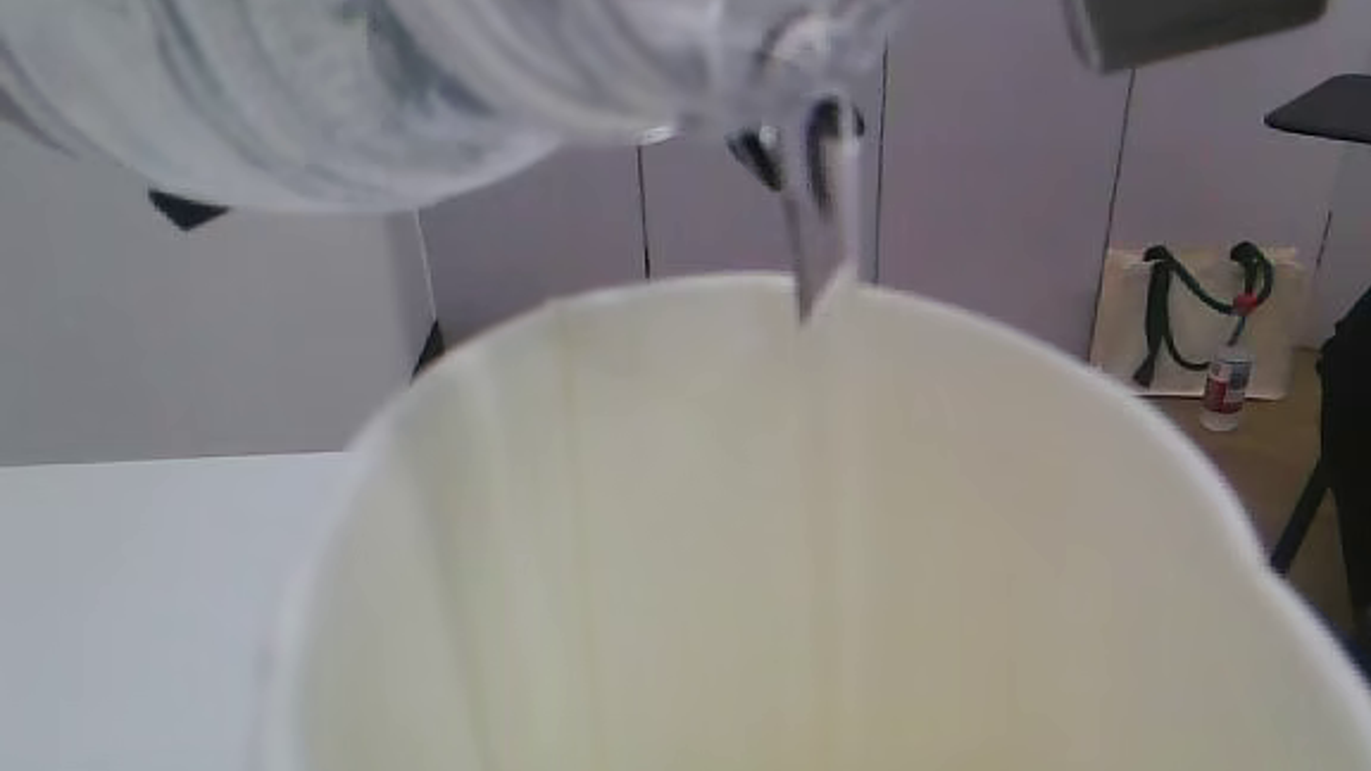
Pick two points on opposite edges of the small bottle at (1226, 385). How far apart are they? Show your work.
Physical size ≈ 15.0 cm
Edge pixels: (1217, 432), (1235, 346)
Size in the image = √((1235 - 1217)² + (432 - 346)²) = 88 px
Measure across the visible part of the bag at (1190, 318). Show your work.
Physical size ≈ 33.4 cm
Edge pixels: (1099, 316), (1299, 322)
Size in the image = √((1299 - 1099)² + (322 - 316)²) = 200 px
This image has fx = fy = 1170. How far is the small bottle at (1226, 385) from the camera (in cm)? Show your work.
Depth = focal length · physical size / size in the image = 1170 · 15.0 / 88 = 199.4 cm
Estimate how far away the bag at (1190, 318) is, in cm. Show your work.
Depth = focal length · physical size / size in the image = 1170 · 33.4 / 200 = 195.4 cm
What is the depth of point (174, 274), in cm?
108.1
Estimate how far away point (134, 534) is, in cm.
43.1
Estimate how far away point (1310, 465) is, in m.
1.862
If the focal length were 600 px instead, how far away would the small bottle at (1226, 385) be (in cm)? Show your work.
Depth = focal length · physical size / size in the image = 600 · 15.0 / 88 = 102.3 cm
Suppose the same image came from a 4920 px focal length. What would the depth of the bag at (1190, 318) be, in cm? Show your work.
Depth = focal length · physical size / size in the image = 4920 · 33.4 / 200 = 821.6 cm
